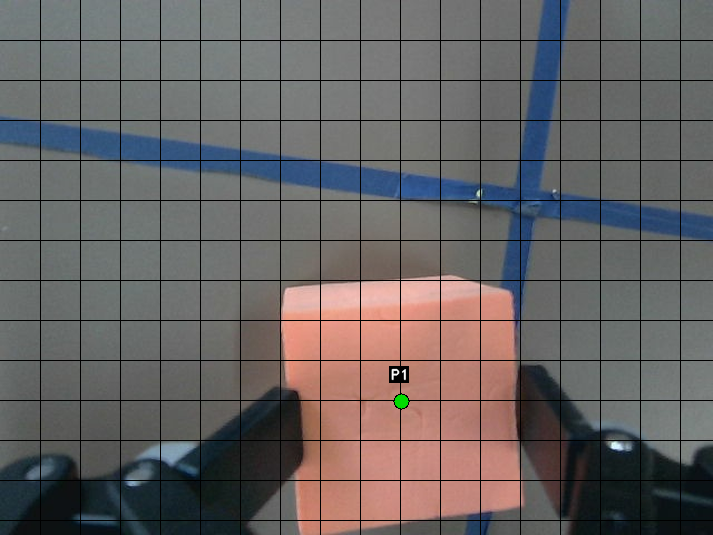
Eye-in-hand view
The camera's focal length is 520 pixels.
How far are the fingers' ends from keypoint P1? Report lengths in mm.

Estimated at 18 mm.

